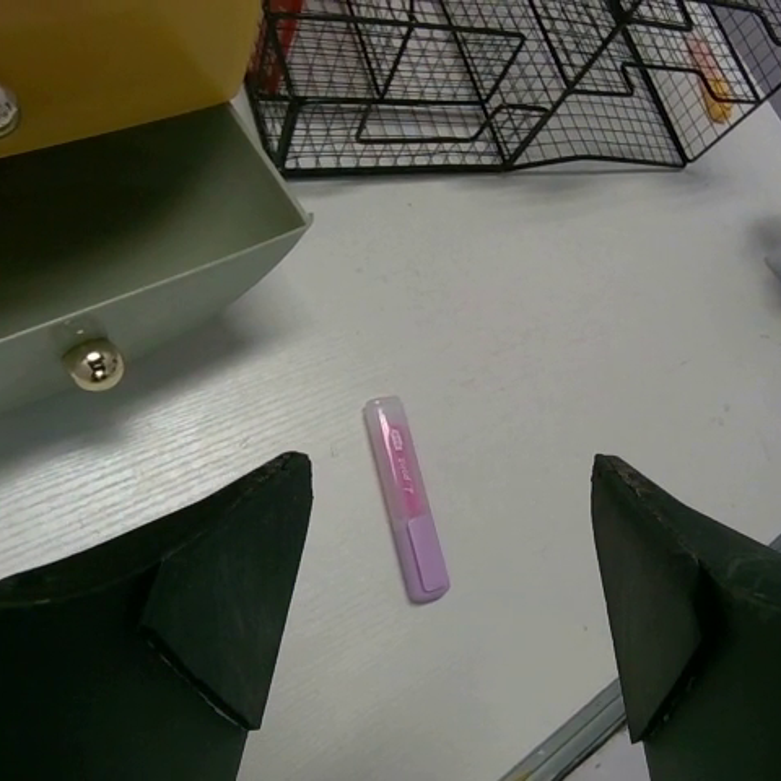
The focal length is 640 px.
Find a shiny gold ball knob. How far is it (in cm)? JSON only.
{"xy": [95, 365], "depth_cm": 26.5}
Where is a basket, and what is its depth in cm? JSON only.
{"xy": [362, 85], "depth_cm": 46.0}
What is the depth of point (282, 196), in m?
0.302
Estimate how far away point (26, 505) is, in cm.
29.3
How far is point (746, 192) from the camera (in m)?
0.642
